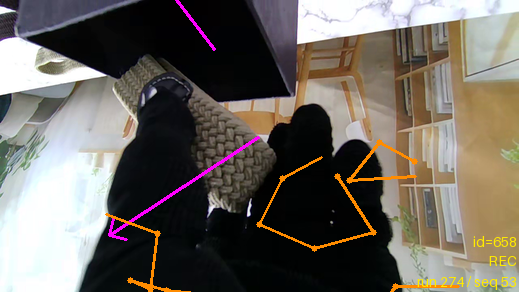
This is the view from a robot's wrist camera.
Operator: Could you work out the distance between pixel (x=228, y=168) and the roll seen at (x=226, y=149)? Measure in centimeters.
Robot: 1.0 centimetres
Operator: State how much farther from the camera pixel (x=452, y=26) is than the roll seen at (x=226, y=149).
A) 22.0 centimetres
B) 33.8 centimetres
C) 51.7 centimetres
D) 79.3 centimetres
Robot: B) 33.8 centimetres
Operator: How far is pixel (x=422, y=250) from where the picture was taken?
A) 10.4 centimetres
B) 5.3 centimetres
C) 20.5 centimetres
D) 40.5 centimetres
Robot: D) 40.5 centimetres
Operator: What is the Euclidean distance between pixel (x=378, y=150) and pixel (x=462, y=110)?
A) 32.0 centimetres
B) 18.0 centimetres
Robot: B) 18.0 centimetres
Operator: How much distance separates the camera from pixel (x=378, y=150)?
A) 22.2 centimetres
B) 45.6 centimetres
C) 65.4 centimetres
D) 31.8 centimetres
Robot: B) 45.6 centimetres
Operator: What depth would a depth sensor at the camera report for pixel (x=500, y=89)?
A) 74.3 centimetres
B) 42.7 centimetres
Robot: B) 42.7 centimetres
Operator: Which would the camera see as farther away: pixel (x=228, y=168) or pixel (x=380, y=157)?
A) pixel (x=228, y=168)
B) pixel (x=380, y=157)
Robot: B) pixel (x=380, y=157)
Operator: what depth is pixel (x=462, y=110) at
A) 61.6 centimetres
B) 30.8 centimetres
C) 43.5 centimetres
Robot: C) 43.5 centimetres
